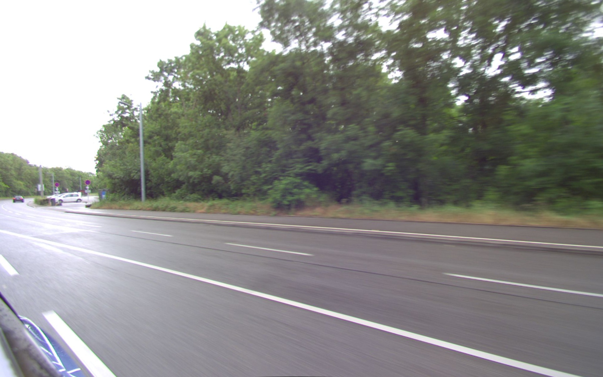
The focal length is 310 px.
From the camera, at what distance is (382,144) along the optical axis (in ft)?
46.9

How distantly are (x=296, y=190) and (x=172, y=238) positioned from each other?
24.0 feet

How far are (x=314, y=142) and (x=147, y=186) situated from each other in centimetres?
1836

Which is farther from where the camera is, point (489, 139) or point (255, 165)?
point (255, 165)

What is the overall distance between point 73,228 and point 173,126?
56.8 ft

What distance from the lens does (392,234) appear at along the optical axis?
980 centimetres

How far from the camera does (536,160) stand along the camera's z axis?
38.4ft

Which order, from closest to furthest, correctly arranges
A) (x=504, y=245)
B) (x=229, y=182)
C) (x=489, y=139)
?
(x=504, y=245), (x=489, y=139), (x=229, y=182)

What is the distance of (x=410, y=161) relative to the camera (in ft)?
54.7

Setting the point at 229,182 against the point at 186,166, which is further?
the point at 186,166

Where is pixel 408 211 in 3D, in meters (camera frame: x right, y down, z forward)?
(4.53, 0.95, 12.67)

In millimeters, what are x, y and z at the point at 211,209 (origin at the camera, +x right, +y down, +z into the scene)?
(-5331, 1339, 19651)

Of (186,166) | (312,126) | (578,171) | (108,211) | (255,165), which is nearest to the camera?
(578,171)

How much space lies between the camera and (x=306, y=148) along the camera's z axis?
16.8 metres

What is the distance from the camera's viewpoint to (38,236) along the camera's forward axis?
11538mm

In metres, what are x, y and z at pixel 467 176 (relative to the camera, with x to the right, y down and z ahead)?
(8.27, -0.52, 15.17)

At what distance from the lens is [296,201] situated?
1609 cm

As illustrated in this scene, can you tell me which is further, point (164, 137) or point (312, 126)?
point (164, 137)

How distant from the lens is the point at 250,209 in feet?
57.6

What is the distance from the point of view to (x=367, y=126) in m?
14.6

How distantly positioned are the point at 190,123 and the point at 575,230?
82.9ft

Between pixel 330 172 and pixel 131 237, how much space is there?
1084 cm

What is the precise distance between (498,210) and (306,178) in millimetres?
9777
